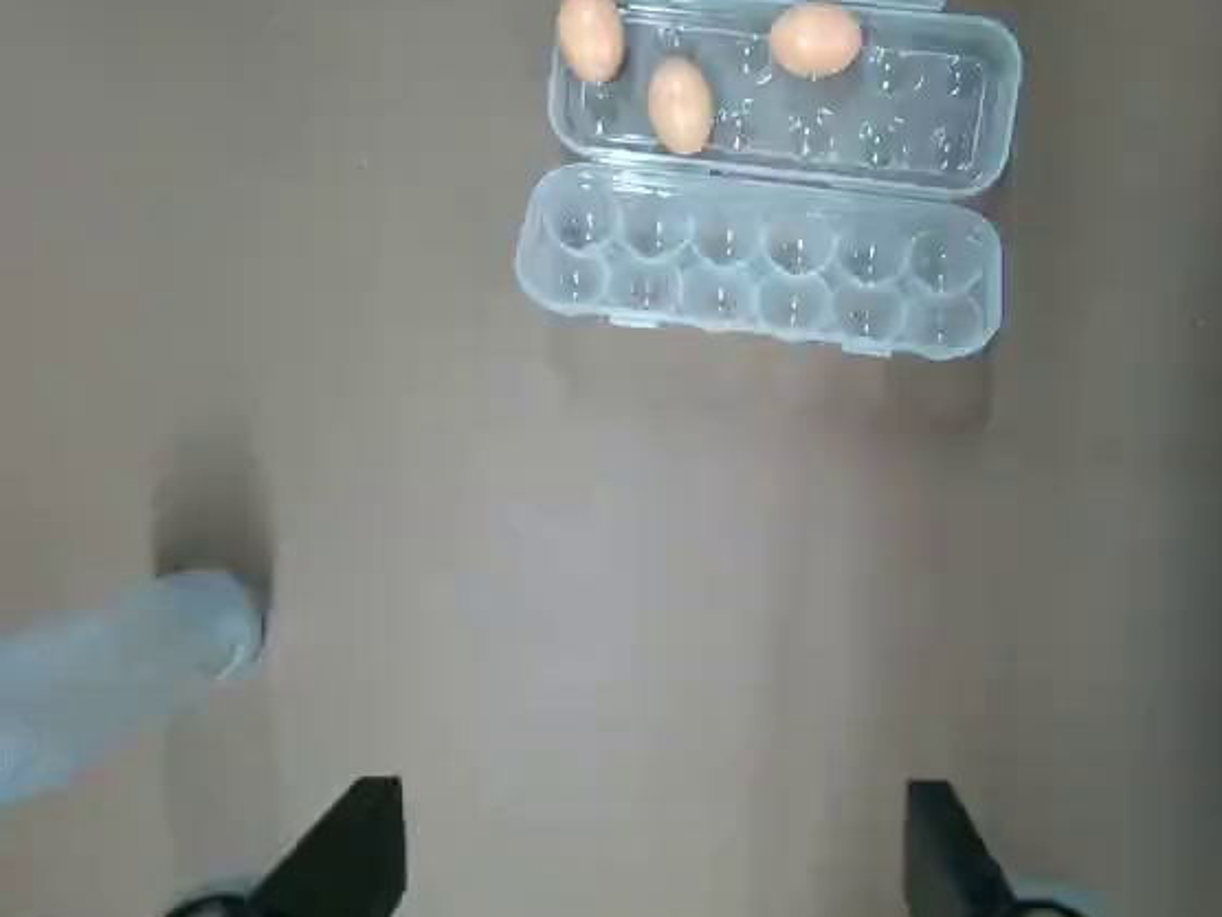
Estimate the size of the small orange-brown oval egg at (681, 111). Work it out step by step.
Actual size ~ 5.8 cm
Endpoints: (681, 58), (681, 152)
Apparent size = 152 - 58 = 94 px
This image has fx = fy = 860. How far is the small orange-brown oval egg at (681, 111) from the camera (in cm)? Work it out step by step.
Distance from the camera = focal length * actual size / apparent size = 860 * 5.8 / 94 = 53.1 cm
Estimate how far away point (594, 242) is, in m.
0.575
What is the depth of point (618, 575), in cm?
62.3
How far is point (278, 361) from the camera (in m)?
0.613
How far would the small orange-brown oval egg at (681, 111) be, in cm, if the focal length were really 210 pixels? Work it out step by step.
Distance from the camera = focal length * actual size / apparent size = 210 * 5.8 / 94 = 13.0 cm
